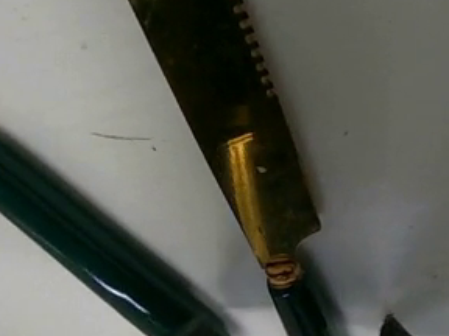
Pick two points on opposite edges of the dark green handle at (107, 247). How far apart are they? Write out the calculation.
Physical size ≈ 1.4 cm
Endpoints: (81, 279), (122, 230)
Size in the image = √((122 − 81)² + (279 − 230)²) = 64 px
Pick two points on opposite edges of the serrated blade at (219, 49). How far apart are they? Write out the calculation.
Physical size ≈ 1.6 cm
Endpoints: (166, 75), (256, 32)
Size in the image = √((256 − 166)² + (75 − 32)²) = 100 px
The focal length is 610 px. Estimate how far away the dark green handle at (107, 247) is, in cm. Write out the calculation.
Distance = focal length × physical size ÷ size in the image = 610 × 1.4 ÷ 64 = 13.3 cm
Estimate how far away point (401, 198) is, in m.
0.11
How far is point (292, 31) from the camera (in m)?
0.09
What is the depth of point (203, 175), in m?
0.12
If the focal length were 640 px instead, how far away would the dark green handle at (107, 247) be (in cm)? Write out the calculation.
Distance = focal length × physical size ÷ size in the image = 640 × 1.4 ÷ 64 = 14.0 cm
